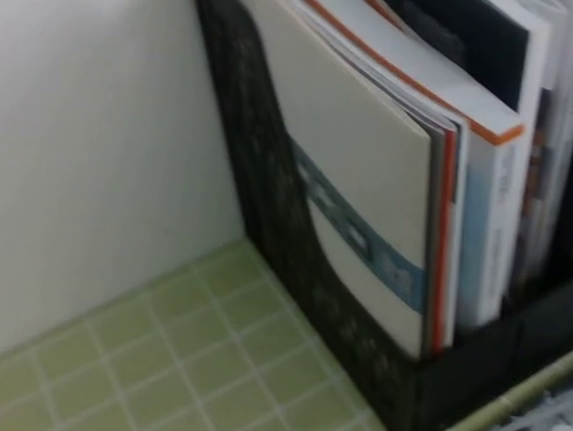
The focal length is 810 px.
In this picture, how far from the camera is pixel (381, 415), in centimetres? 58.0 centimetres.
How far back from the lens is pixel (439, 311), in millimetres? 456 millimetres.
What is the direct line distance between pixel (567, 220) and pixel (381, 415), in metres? 0.190 metres.
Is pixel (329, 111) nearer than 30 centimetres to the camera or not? No.
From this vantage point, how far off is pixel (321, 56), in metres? 0.411 metres.
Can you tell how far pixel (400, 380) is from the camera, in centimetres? 51.6 centimetres.
